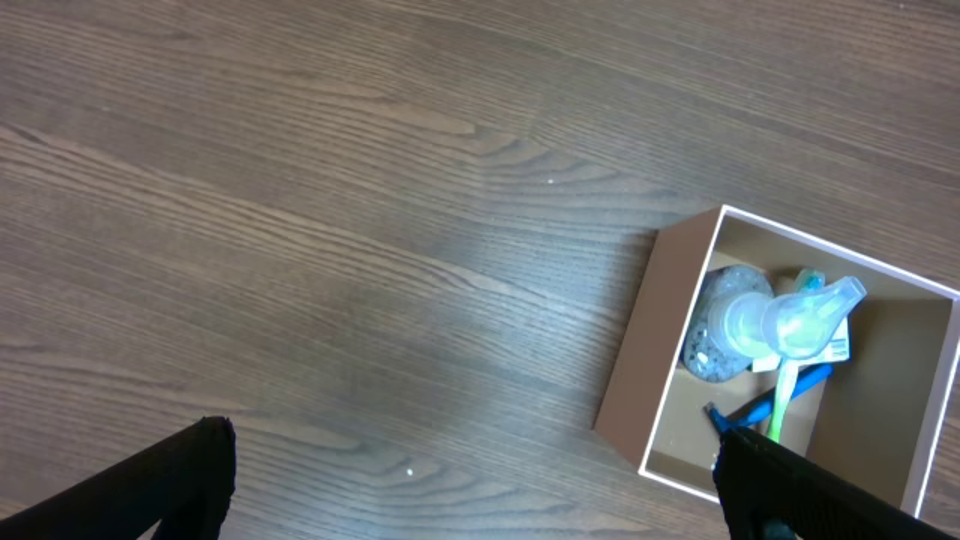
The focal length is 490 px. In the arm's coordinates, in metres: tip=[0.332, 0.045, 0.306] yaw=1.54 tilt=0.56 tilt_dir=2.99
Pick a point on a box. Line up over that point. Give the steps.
Box: pixel (861, 425)
Going straight down, the gripper lands at: (450, 347)
Offset right in the image ≈ 0.319 m
Offset up in the image ≈ -0.054 m
Image right, in the arm's axes = (cos(yaw), sin(yaw)) = (cos(1.54), sin(1.54)) = (0.031, 1.000)
Image up, in the arm's axes = (-sin(yaw), cos(yaw)) = (-1.000, 0.031)
Move = offset right × image right + offset up × image up = 0.319 × (0.031, 1.000) + (-0.054) × (-1.000, 0.031) = (0.064, 0.317) m
Goal = tip + move = (0.332, 0.045) + (0.064, 0.317) = (0.396, 0.362) m
Length of the move = √(0.064² + 0.317²) = 0.323 m
Lined up already (within 0.02 m)? 0.323 ≥ 0.02, so no
